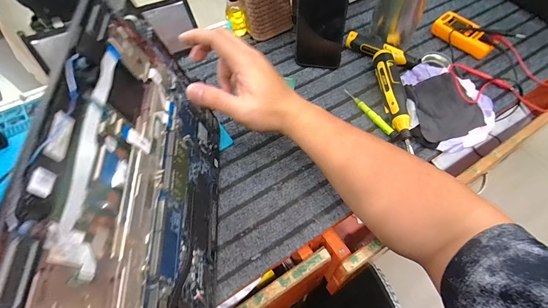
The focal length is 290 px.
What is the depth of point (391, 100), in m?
0.450
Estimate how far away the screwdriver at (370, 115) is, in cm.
46.7
